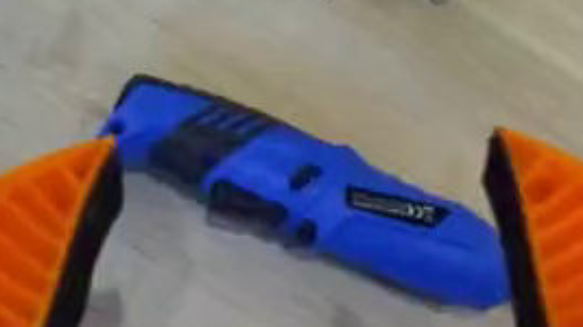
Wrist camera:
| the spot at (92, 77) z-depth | 379 millimetres |
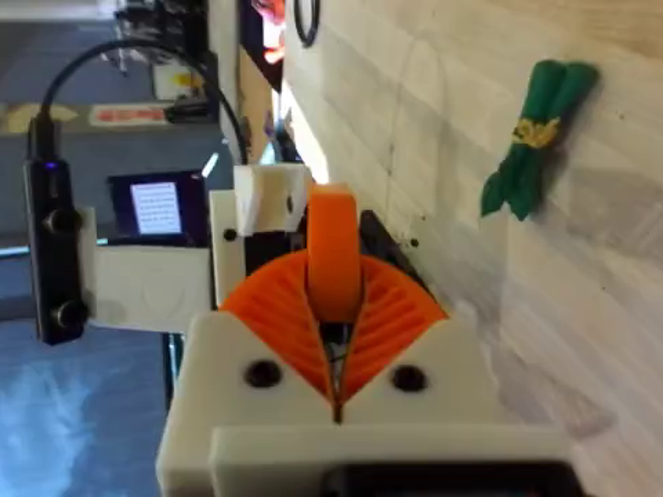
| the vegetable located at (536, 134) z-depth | 284 millimetres |
